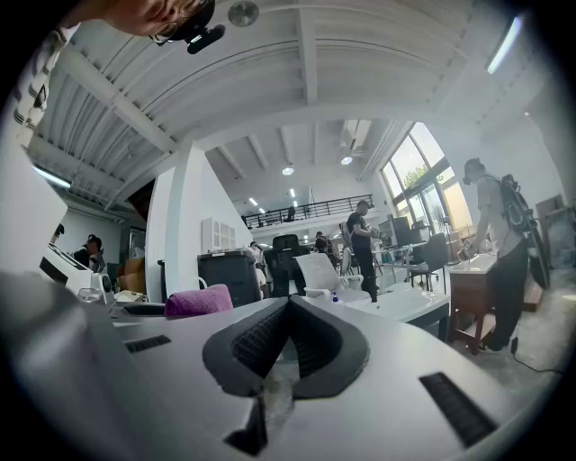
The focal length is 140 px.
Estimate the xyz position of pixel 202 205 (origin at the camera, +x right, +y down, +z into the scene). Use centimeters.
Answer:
(-180.4, -51.2, 254.7)

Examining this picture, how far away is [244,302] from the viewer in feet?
3.901

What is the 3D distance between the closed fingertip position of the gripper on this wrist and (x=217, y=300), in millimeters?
78

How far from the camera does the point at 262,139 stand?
15.961ft

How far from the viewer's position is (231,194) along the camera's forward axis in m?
6.389

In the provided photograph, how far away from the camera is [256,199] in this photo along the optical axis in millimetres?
6497

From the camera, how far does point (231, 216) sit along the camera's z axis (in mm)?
3711

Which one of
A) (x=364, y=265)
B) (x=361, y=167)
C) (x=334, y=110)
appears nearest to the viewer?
(x=334, y=110)

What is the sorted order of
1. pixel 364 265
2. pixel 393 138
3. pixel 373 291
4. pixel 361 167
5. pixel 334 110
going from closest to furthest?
pixel 373 291 < pixel 334 110 < pixel 364 265 < pixel 393 138 < pixel 361 167

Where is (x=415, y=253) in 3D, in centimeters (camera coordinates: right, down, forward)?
(206.5, 38.2, 173.3)

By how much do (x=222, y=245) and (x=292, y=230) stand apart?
12.188 ft

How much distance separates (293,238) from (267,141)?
525.3 centimetres

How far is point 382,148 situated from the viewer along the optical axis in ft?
13.708

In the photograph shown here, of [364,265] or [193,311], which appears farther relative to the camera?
[364,265]

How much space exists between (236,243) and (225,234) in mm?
637

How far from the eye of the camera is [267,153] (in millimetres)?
5621

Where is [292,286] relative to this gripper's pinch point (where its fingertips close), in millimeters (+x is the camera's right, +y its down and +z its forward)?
(39, 570, 1322)

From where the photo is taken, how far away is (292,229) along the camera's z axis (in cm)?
609.1

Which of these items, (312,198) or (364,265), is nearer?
(364,265)

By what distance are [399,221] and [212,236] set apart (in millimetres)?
3154

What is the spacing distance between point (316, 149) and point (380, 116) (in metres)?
4.829

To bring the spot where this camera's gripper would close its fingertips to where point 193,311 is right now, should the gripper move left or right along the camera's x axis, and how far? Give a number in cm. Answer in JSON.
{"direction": "left", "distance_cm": 8.7}

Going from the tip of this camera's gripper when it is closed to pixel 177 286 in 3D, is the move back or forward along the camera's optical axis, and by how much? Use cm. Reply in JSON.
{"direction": "forward", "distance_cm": 79.5}

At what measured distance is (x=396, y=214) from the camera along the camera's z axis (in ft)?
16.419

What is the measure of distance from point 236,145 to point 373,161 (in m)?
5.901

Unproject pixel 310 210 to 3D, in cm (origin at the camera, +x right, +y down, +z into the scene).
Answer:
(100.6, -95.7, 643.3)
